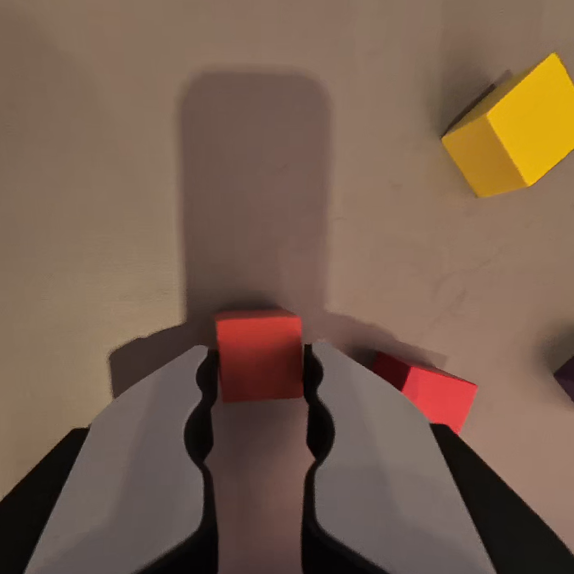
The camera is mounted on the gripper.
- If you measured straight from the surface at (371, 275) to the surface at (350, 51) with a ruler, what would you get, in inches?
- around 2.7 in
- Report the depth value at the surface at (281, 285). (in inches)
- around 6.1 in
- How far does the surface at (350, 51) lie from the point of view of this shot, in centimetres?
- around 15.7 cm
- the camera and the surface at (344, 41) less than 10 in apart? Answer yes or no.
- yes
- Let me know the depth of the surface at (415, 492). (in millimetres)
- around 75 mm
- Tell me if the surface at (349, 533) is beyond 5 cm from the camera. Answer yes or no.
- yes
